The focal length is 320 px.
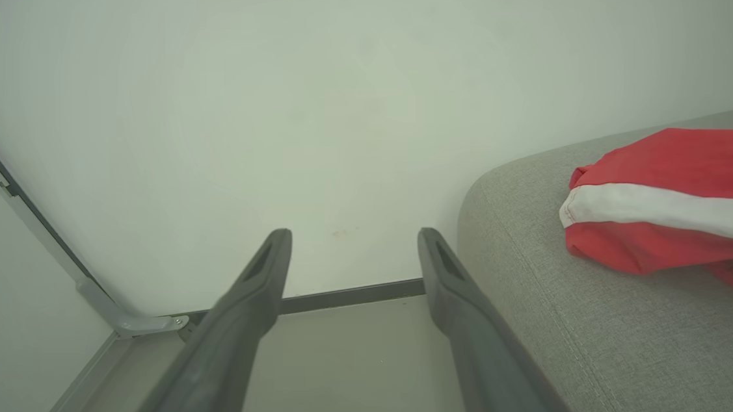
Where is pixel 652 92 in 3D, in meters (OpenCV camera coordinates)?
(0.444, -0.177, 0.488)

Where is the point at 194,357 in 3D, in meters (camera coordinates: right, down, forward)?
(-0.036, 0.032, 0.064)

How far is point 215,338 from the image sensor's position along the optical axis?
0.227 ft

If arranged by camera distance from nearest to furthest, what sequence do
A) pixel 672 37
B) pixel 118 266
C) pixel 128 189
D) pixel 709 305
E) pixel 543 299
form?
pixel 709 305, pixel 543 299, pixel 672 37, pixel 128 189, pixel 118 266

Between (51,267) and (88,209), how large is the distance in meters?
0.173

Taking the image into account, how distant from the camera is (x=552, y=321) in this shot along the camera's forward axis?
0.256 metres

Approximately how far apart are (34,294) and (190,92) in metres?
0.581

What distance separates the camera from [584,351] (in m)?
0.222

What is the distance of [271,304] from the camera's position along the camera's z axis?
0.293ft

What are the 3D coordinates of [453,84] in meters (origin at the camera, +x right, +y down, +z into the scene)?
(0.137, -0.192, 0.514)

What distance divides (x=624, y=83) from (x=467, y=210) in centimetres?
31.4

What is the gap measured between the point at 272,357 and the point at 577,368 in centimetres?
64.4

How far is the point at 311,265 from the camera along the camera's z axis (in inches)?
28.57

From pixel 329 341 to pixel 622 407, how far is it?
597mm

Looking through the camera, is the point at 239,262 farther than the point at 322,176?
Yes

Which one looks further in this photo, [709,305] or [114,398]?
[114,398]

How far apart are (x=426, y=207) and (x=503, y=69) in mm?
264

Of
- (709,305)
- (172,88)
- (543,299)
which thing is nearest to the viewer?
(709,305)

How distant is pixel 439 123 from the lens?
1.793 feet

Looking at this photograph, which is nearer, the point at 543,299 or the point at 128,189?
the point at 543,299

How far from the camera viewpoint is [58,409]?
2.038ft

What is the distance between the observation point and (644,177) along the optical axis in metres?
0.227

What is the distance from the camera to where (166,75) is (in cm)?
54.3
